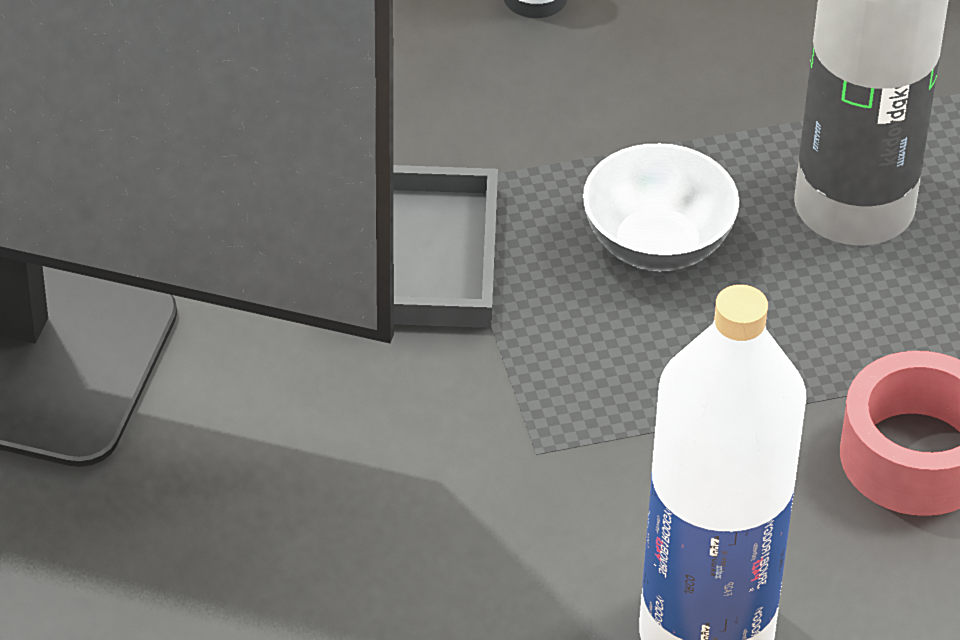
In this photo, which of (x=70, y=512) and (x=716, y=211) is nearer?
(x=70, y=512)

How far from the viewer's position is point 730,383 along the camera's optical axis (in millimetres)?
2022

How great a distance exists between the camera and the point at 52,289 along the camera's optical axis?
7.924 feet

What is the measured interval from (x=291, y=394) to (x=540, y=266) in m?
0.21

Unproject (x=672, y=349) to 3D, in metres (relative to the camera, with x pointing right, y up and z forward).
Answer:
(0.134, -0.021, 2.399)

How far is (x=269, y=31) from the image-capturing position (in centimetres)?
208.3

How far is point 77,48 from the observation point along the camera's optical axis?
7.024 ft

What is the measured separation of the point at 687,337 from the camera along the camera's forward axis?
2407mm

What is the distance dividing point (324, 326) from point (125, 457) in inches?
6.82

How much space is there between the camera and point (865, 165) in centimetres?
241.1

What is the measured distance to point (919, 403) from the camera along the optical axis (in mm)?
2356

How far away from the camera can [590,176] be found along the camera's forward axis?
8.038ft

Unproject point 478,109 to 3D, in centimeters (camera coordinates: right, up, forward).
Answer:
(-0.1, 15.6, 255.9)

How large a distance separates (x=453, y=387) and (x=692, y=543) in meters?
0.32

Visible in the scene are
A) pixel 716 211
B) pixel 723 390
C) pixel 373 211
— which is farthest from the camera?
pixel 716 211

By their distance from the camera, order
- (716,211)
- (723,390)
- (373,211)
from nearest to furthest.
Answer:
(723,390)
(373,211)
(716,211)

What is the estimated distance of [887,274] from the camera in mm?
2451

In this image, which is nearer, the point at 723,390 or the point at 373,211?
the point at 723,390

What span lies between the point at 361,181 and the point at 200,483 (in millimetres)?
275

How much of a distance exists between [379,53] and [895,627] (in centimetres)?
51.7

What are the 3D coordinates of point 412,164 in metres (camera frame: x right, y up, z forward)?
(-0.049, 0.114, 2.519)

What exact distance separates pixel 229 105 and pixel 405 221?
1.166 feet

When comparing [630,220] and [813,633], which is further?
[630,220]
